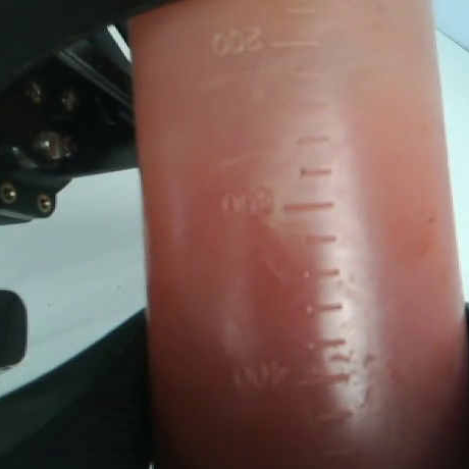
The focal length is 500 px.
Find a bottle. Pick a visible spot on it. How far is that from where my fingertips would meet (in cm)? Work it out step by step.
Where the fingertips would meet: pixel (312, 366), depth ≈ 12.0 cm
Bottle: pixel (310, 369), depth ≈ 7.7 cm
Forward = object depth − fingertip depth = 7.7 − 12.0 = -4.3 cm
Right of the fingertips ≈ -0.1 cm
Down from the fingertips ≈ -1.2 cm
Straight-line distance = √(forward² + right² + down²) = √((-4.3)² + (-0.1)² + (-1.2)²) = 4.5 cm
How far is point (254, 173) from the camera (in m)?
0.080
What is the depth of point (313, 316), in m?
0.077
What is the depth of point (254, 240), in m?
0.079
